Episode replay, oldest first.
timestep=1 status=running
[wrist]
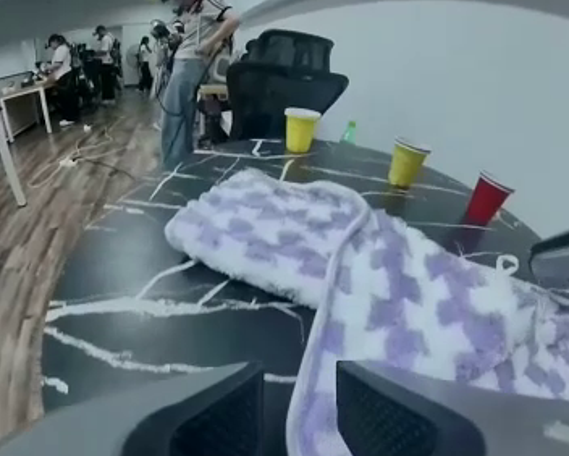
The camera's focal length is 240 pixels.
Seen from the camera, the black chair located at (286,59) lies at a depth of 835 mm.
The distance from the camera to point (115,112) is 3771 mm.
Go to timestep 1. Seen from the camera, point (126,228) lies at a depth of 252 mm.
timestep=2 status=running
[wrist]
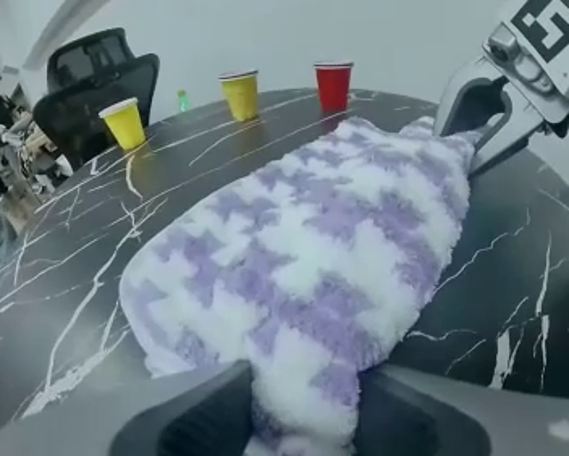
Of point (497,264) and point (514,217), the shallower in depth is point (497,264).
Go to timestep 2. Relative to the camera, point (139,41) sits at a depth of 1200 mm.
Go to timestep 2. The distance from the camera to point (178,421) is 47 mm.
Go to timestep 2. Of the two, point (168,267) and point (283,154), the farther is point (283,154).
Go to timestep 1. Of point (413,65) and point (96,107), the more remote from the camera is point (96,107).
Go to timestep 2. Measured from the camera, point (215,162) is 302 mm away.
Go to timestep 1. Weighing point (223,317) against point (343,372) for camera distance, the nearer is point (343,372).
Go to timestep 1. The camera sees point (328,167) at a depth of 473 mm.
